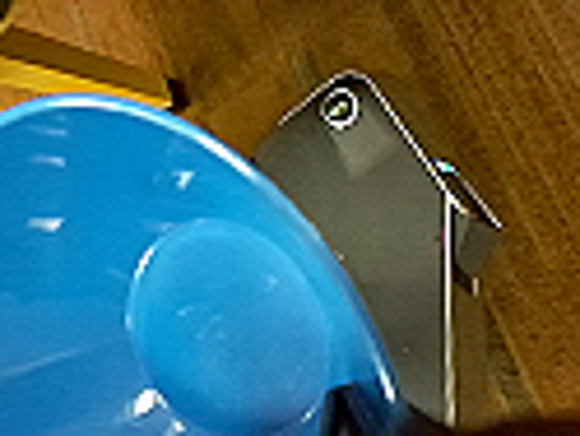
Input: The blue bowl at (127, 280) is how far from the camera? (in mm) Write numbers in words.
Output: One hundred ninety-five millimetres.
Input: dist the blue bowl at (127, 280) to the surface at (197, 95)? (in mm) Write numbers in words.
Output: Nine hundred seventy-four millimetres.
Input: From the surface at (90, 187), how far is the surface at (522, 368)? (in mm) Write numbers in words.
Output: Eight hundred forty-three millimetres.
Input: Which of the surface at (563, 173) and the surface at (39, 317) is at the front, depth-wise?
Output: The surface at (39, 317).
Input: How far back from the lens is the surface at (197, 95)? (in mm) Write numbers in words.
Output: One thousand ninety millimetres.
Input: Does the surface at (577, 132) appear closer to the camera than the surface at (2, 266) in this picture?
Output: No.
Input: At what distance from the camera does the surface at (90, 187) appear? (in mm) Write numbers in words.
Output: One hundred sixty-five millimetres.
Input: How far is the surface at (522, 368) from where the picture was taken? (in mm) Write numbers in words.
Output: Seven hundred seventy millimetres.
